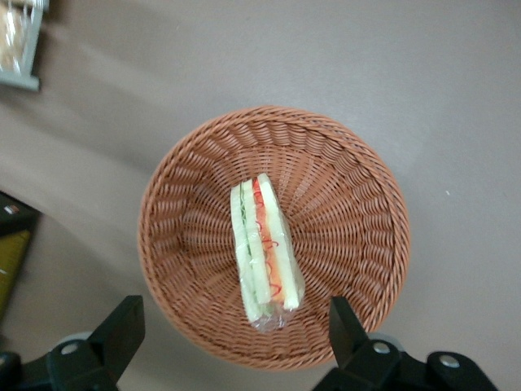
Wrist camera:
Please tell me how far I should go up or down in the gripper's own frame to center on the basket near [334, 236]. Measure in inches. 1.0 in down
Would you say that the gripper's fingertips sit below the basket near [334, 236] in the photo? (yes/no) Yes
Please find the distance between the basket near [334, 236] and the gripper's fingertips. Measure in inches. ~8.9 in
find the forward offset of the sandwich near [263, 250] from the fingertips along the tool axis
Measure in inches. ~5.3 in
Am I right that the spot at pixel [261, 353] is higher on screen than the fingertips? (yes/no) No
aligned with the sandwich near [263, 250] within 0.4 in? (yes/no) No
